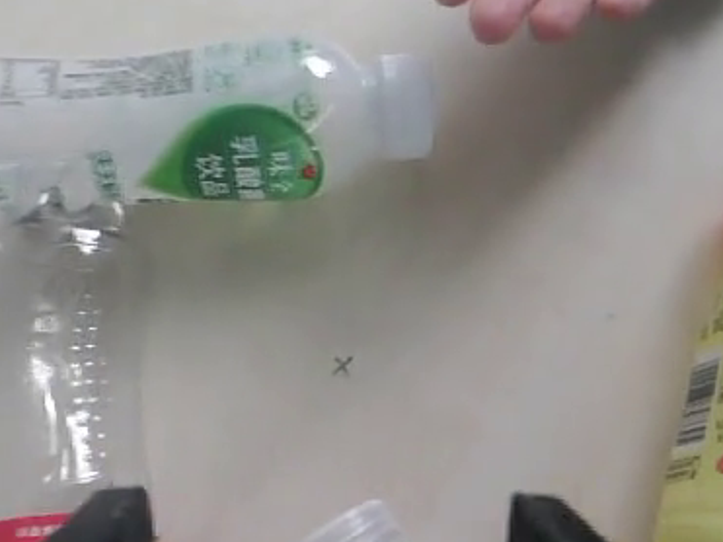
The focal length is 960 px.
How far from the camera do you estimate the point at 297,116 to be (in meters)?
0.341

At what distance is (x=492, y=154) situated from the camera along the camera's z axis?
1.317ft

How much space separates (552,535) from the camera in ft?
0.338

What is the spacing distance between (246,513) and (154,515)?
0.033 metres

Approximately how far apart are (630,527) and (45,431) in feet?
0.661

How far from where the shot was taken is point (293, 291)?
0.375 meters

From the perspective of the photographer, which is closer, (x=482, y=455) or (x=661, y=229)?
(x=482, y=455)

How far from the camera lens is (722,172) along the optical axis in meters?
0.398

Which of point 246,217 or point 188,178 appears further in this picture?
point 246,217

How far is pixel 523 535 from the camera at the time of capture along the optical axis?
10.9 centimetres

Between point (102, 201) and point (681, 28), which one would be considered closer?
point (102, 201)

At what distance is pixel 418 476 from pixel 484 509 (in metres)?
0.026

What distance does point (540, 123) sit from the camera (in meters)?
0.408

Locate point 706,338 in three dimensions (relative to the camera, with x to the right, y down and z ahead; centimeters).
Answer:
(11.7, 2.3, 33.3)

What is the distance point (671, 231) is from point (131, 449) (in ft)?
0.735

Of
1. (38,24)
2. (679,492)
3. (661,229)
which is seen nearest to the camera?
(679,492)

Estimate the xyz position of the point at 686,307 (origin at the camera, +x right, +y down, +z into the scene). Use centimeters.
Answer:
(12.4, 1.4, 37.3)

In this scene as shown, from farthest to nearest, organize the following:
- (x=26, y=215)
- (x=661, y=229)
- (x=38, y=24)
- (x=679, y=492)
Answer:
(x=38, y=24)
(x=661, y=229)
(x=26, y=215)
(x=679, y=492)

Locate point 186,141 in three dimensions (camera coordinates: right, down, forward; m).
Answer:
(-0.063, -0.046, 0.342)

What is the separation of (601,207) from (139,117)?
18.4 cm

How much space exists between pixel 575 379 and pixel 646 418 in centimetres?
2.8

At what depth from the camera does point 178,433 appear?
0.351 m

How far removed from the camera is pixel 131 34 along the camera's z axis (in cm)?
42.7
